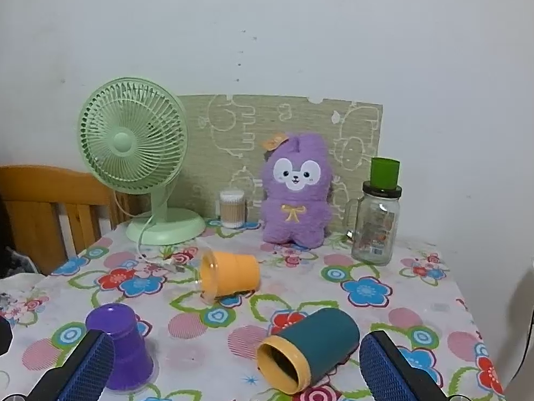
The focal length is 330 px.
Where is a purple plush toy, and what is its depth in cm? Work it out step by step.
Position in the image: (295, 192)
Endpoints: (296, 134), (296, 246)
Span in the image = 246 - 134 = 112 px
Real span: about 22.8 cm
Distance = focal length * real span / span in the image = 330 * 22.8 / 112 = 67.2 cm
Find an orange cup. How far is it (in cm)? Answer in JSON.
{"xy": [231, 273], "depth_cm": 46.0}
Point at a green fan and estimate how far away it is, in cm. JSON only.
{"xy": [136, 155], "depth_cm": 54.6}
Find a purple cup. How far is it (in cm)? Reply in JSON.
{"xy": [123, 346], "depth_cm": 30.1}
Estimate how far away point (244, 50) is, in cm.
61.7
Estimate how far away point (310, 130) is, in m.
0.655
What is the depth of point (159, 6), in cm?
60.8
